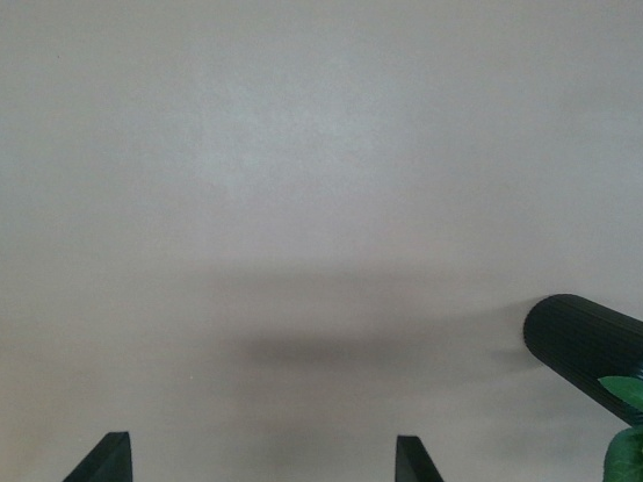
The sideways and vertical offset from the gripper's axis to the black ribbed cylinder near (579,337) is 31.1 cm right and 3.5 cm down.
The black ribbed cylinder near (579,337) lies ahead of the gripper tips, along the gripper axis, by 30.0 cm.
